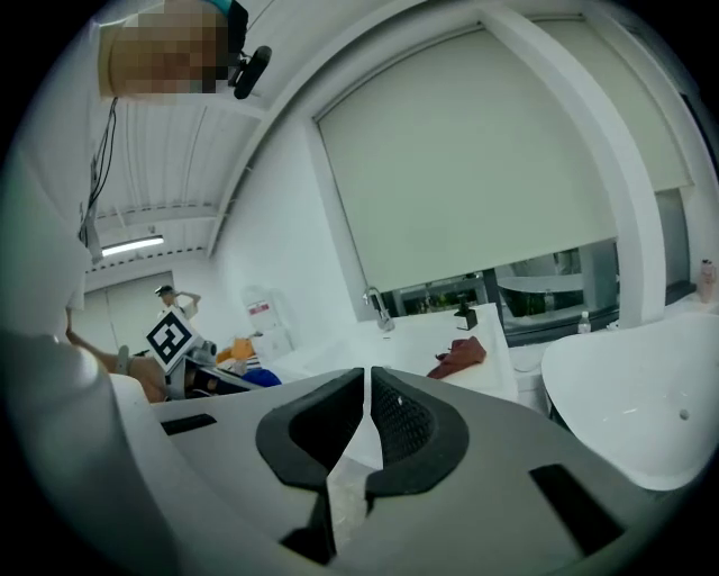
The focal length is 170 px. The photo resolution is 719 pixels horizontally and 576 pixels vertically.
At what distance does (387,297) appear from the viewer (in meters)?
1.385

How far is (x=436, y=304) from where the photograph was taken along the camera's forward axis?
5.007 feet

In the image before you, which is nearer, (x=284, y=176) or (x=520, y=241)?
(x=520, y=241)

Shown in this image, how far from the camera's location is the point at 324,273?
1159 millimetres

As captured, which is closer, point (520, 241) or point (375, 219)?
point (520, 241)

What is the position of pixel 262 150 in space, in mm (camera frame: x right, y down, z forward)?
(-1125, -1486, 1369)

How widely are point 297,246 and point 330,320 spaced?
0.634 metres

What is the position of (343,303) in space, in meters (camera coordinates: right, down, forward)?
(-0.153, 0.104, 1.114)

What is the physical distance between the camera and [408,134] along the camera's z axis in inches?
31.51

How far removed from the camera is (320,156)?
109.5 cm

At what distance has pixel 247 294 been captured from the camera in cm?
147.7

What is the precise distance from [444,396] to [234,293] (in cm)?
343.5

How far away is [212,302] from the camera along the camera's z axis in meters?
2.902

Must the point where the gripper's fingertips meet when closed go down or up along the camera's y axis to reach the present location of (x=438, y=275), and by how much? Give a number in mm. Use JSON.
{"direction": "up", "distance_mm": 123}

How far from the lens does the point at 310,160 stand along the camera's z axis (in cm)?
102.6

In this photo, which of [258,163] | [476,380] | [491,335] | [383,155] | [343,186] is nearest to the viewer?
[476,380]

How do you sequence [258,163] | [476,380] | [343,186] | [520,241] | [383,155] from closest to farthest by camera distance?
[476,380] → [520,241] → [383,155] → [343,186] → [258,163]

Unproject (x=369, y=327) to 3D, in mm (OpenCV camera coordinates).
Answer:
(17, 241, 993)

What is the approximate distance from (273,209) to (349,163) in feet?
2.727

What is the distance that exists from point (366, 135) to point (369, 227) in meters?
0.663

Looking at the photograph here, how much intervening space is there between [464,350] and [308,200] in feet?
4.146

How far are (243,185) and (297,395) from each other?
103.76 inches

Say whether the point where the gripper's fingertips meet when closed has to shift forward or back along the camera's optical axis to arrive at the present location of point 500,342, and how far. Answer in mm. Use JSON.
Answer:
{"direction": "forward", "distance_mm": 312}

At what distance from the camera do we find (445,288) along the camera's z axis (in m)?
1.451

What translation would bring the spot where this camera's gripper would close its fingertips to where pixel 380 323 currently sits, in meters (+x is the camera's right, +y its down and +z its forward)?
(0.077, 0.127, 0.728)

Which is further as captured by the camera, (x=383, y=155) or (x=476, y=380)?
(x=383, y=155)

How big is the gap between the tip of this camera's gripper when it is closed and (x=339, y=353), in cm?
88.5
